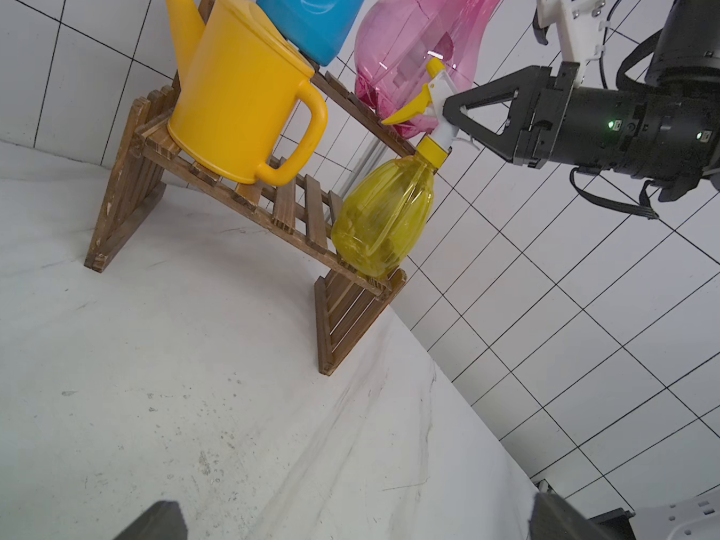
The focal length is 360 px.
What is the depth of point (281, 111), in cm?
32.1
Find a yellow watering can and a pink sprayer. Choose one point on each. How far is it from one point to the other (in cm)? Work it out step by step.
Yellow watering can: at (245, 75), depth ≈ 29.3 cm
Pink sprayer: at (422, 24), depth ≈ 35.3 cm
Gap in the image plane ≈ 17.9 cm
Depth gap = 35.3 - 29.3 = 6.0 cm
Distance = sqrt(gap in the image plane^2 + depth gap^2) = sqrt(17.9^2 + 6.0^2) = 18.9 cm
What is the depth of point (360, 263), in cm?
37.6
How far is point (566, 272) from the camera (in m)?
0.645
